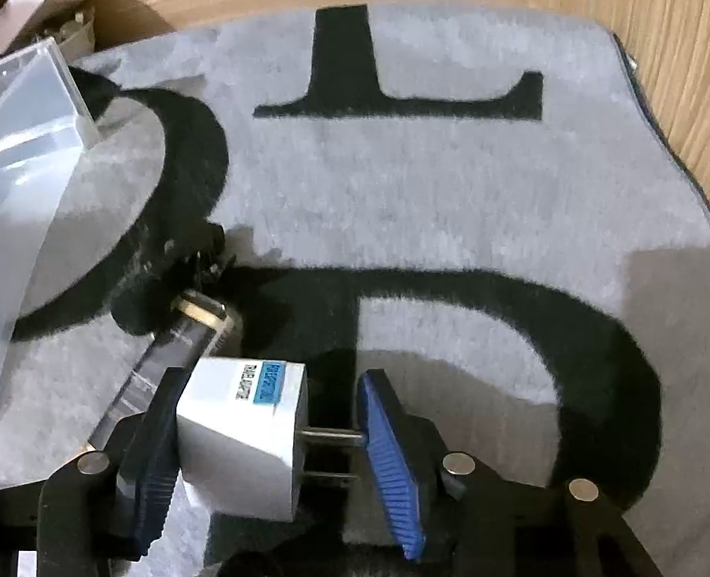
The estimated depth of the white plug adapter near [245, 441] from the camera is 9 cm.
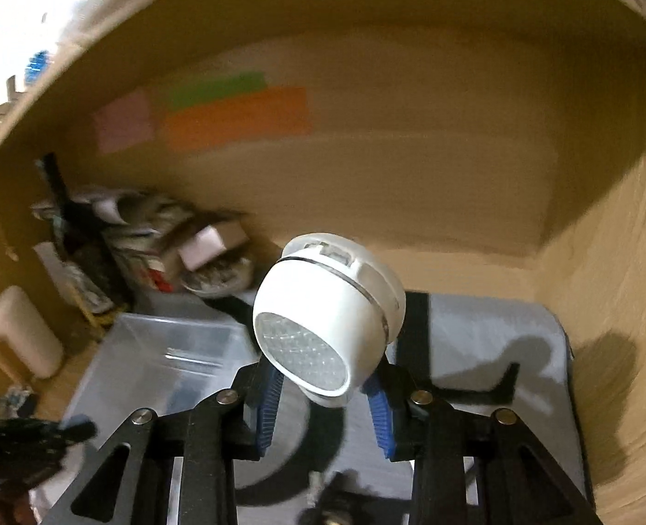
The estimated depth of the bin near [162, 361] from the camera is 30 cm.
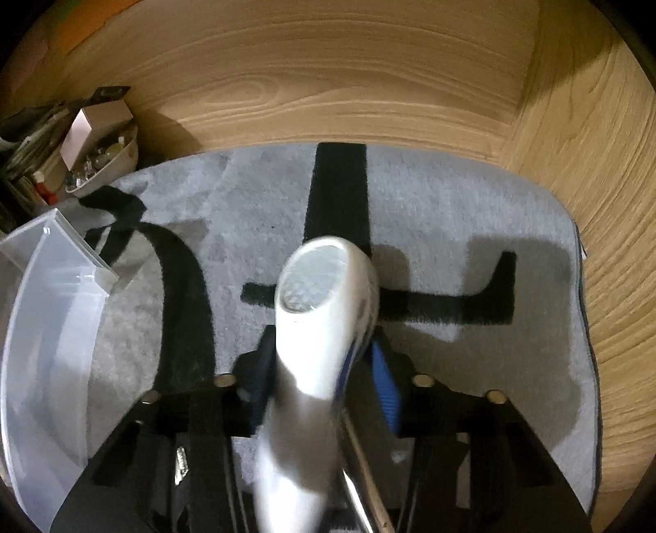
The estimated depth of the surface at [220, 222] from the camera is 16 cm.
